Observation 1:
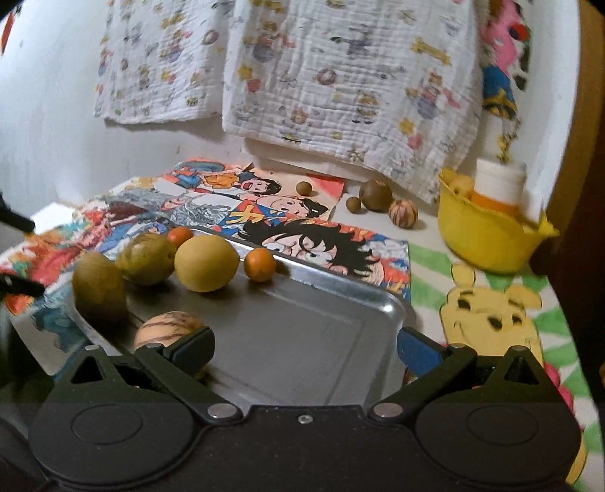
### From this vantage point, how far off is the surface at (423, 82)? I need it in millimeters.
374 millimeters

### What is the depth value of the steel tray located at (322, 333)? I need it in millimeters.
241 millimeters

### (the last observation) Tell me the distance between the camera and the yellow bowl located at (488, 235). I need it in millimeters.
319 millimeters

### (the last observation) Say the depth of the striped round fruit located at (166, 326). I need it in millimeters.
158 millimeters

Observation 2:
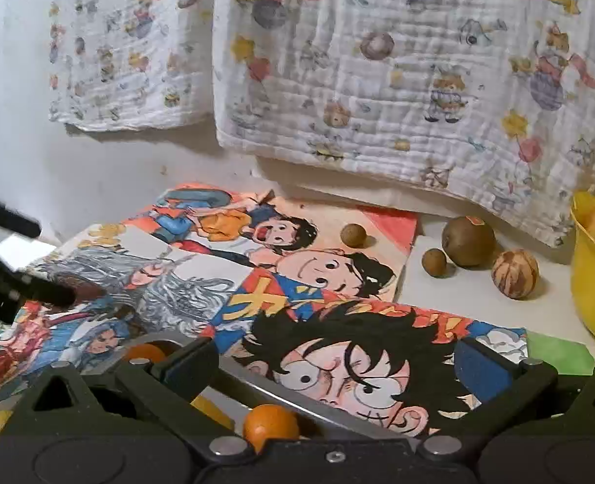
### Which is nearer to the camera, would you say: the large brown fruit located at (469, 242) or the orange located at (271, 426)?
The orange

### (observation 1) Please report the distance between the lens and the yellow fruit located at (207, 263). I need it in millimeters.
242 millimeters

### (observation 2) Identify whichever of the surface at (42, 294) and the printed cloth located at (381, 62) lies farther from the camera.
The printed cloth located at (381, 62)

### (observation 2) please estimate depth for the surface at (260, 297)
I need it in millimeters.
335 millimeters

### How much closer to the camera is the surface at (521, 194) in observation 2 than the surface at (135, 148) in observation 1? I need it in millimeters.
319 millimeters

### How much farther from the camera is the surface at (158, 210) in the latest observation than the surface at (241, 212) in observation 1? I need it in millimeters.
76 millimeters

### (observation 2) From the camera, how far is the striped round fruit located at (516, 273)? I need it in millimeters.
305 millimeters

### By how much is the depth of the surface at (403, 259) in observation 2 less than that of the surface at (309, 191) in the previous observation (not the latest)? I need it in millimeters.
124 millimeters

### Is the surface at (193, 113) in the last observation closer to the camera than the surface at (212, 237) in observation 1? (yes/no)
No

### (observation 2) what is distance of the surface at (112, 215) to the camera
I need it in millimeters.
718 millimeters

